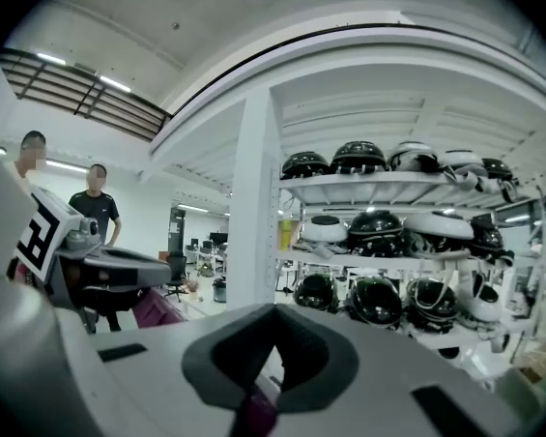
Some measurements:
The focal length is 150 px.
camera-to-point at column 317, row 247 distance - 70 centimetres
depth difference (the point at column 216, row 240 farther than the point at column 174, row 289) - 252 centimetres
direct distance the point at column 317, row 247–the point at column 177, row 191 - 508 centimetres
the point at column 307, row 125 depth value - 160 centimetres
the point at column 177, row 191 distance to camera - 435 centimetres
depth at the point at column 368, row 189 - 79 centimetres
